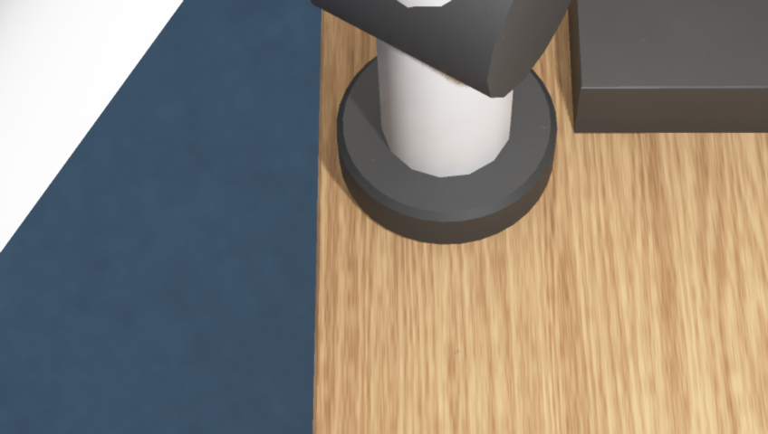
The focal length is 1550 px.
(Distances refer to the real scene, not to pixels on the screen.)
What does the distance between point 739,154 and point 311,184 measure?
1.08m

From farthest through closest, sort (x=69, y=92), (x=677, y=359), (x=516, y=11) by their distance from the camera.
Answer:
(x=677, y=359)
(x=516, y=11)
(x=69, y=92)

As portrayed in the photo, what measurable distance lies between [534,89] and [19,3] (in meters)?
0.50

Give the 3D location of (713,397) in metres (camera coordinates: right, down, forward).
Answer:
(0.176, 0.097, 0.827)

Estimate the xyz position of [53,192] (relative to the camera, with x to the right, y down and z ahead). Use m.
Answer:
(-0.415, -0.031, 1.944)

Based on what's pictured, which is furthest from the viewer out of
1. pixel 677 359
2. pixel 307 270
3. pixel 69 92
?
pixel 307 270

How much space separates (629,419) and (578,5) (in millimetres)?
241

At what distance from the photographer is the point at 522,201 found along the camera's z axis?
2.820ft

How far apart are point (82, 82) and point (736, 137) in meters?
0.56

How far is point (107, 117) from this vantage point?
6.543 feet

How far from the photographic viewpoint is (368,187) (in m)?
0.86

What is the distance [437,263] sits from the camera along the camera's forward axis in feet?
2.86

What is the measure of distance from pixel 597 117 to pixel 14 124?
52.5 centimetres

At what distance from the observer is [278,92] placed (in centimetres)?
200.5

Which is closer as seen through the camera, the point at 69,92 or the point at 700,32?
the point at 69,92

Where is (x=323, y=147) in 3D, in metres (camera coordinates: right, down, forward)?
(-0.035, -0.041, 0.909)

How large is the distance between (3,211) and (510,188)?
0.46 m

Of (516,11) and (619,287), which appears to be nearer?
(516,11)

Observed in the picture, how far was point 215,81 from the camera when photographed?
2016 millimetres

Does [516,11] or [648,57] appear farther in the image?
[648,57]

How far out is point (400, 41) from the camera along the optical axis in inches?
28.98

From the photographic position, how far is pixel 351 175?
0.86 m

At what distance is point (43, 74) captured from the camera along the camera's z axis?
1.379ft
